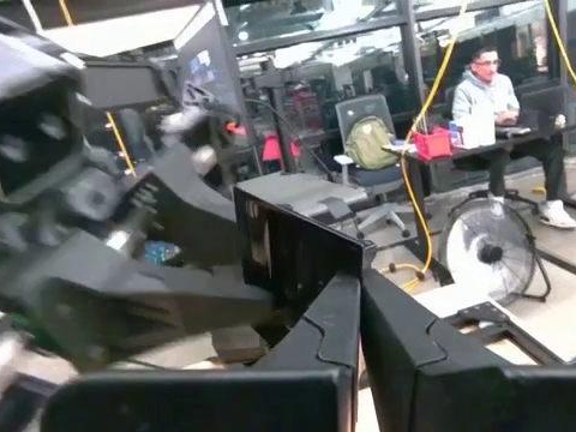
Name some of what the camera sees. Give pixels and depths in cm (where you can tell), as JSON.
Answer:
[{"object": "black mini plate", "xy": [293, 251], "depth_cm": 12.9}, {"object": "person", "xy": [489, 97]}]

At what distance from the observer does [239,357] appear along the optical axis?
0.512 metres

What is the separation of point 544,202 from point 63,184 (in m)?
3.311

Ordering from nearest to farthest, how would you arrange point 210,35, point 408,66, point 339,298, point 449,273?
point 339,298
point 210,35
point 449,273
point 408,66

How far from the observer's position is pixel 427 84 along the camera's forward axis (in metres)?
3.442

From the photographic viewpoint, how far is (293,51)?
3.441m

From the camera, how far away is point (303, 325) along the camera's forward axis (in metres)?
0.072

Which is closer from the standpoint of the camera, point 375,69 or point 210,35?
point 210,35

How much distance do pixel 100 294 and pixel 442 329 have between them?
11.6cm

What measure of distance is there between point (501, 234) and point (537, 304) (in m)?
0.430

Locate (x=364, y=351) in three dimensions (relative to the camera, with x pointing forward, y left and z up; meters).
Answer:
(0.090, -0.018, -0.032)

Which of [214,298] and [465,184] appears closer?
[214,298]

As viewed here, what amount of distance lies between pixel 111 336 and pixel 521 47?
4.213 metres

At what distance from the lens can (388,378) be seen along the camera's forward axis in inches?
2.87

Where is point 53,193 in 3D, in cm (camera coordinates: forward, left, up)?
(16.0, 9.1, 0.9)

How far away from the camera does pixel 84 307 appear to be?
0.462 ft

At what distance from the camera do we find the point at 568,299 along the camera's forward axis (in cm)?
186.6

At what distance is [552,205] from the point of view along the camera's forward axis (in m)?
2.642
